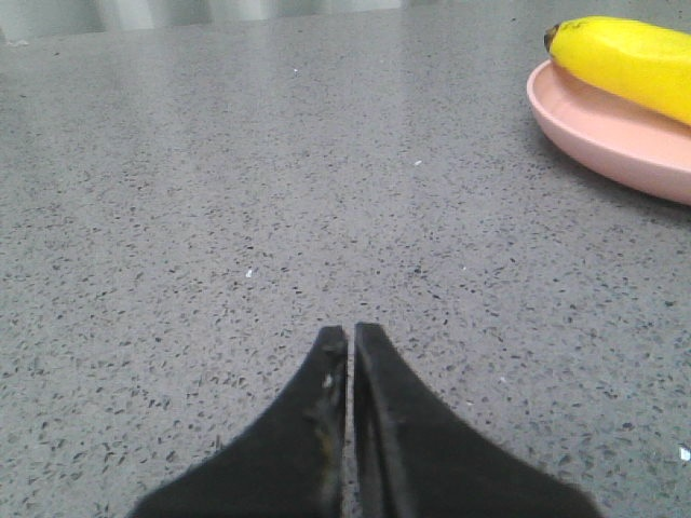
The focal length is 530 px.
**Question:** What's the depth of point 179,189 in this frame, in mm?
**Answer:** 284 millimeters

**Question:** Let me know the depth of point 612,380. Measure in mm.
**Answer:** 163 millimeters

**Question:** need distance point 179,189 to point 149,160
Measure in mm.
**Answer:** 47 millimeters

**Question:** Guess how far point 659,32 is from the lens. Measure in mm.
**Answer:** 283 millimeters

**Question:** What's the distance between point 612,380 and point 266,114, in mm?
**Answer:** 276 millimeters

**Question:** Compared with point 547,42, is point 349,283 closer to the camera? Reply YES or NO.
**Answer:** YES

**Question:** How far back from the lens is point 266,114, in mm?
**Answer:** 367 millimeters

